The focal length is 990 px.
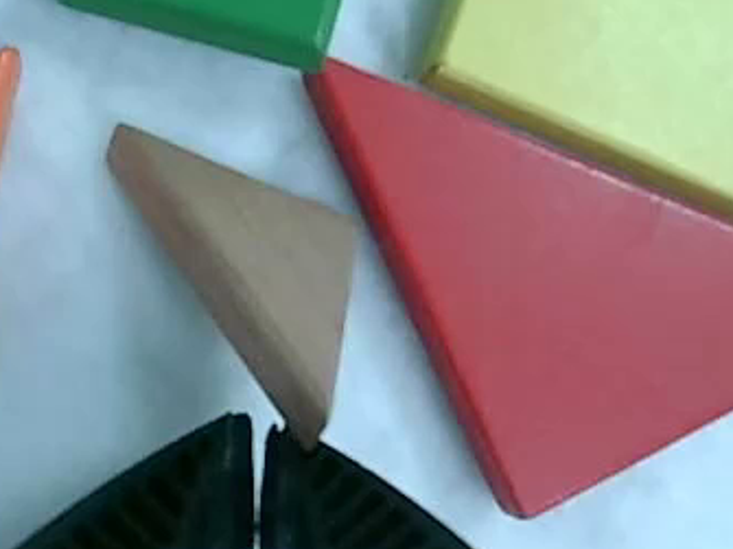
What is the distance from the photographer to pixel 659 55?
15.0 cm

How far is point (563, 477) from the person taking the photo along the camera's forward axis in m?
0.140

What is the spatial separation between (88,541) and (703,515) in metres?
0.091

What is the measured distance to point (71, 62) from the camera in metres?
0.130

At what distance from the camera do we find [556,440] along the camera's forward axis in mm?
139

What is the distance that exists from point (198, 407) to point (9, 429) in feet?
0.081

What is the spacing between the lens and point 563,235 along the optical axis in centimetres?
14.3

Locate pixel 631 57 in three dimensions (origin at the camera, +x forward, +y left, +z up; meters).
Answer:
(0.148, -0.037, 0.031)

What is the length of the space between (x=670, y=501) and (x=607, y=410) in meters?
0.018

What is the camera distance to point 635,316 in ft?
0.474

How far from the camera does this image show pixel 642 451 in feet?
0.467

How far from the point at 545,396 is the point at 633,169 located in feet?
0.120

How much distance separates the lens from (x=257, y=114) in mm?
139

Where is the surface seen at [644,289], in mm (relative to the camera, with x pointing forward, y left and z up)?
(145, -39, -2)

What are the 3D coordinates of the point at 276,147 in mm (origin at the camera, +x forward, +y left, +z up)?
(137, 12, 17)

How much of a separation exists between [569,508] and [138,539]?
0.067 meters

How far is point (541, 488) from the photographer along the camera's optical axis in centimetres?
13.9

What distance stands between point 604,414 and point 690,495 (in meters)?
0.020
